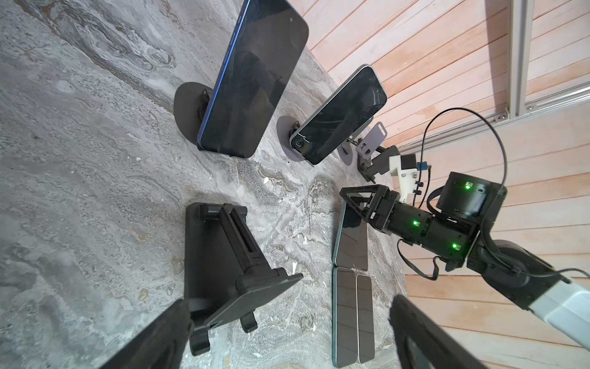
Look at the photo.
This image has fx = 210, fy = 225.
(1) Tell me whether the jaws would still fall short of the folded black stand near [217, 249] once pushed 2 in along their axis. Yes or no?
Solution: yes
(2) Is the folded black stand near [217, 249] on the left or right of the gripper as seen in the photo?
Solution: left
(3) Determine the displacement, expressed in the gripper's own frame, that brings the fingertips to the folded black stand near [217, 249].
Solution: 3.1 in to the left; 2.6 in down; 4.3 in forward
